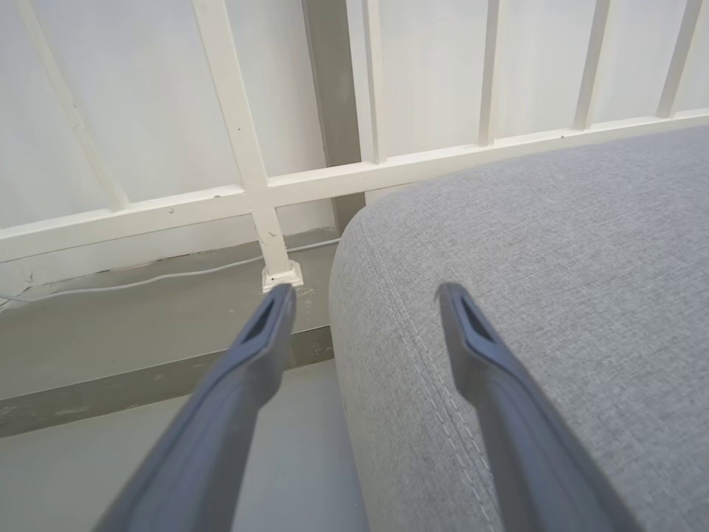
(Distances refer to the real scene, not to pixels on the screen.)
- From point 265,236, how far is point 508,242? Round it.
- 46 cm
- What's farther from the viewpoint: point 579,27 or point 508,242?
- point 579,27
- How far back from the lens is point 239,312? Round it.
- 60 cm
- camera to point 291,30 distance pls
Round it.
- 66 cm
- So how far away from us is point 45,344 in this picture? Round it.
- 58 cm
- Determine whether point 306,188 is positioned at a distance of less than 80 cm from the camera.
- yes
